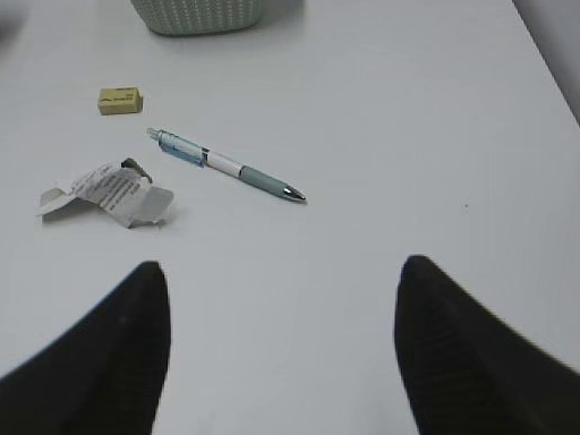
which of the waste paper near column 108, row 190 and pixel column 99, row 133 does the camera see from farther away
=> That would be pixel column 99, row 133.
